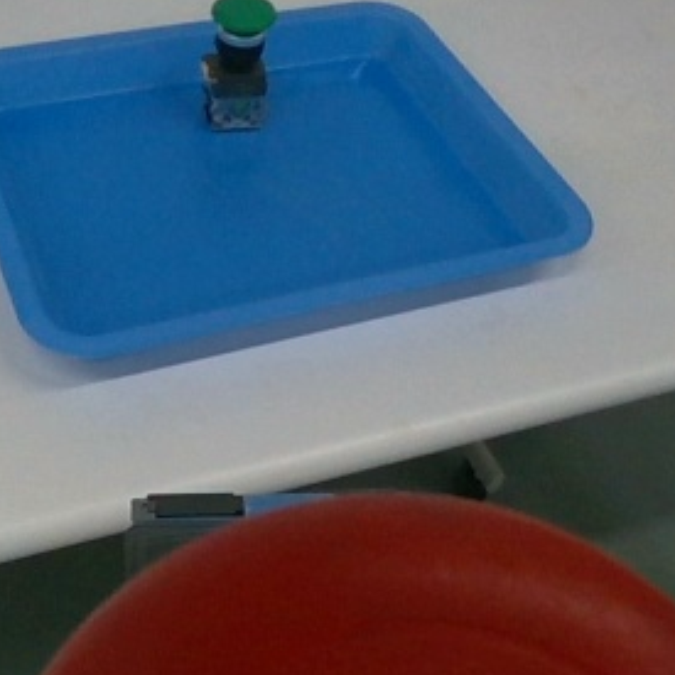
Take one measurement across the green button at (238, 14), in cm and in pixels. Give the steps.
Actual size ≈ 3.7 cm
Edge pixels: (212, 14), (276, 14)
Apparent size = 276 - 212 = 64 px
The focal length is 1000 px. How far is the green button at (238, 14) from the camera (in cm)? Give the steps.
Depth = focal length × actual size / apparent size = 1000 × 3.7 / 64 = 57.8 cm
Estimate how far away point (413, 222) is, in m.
0.58
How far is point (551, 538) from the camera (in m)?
0.07
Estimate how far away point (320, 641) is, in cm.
6.8
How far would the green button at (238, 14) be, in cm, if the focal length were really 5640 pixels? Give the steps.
Depth = focal length × actual size / apparent size = 5640 × 3.7 / 64 = 326.1 cm
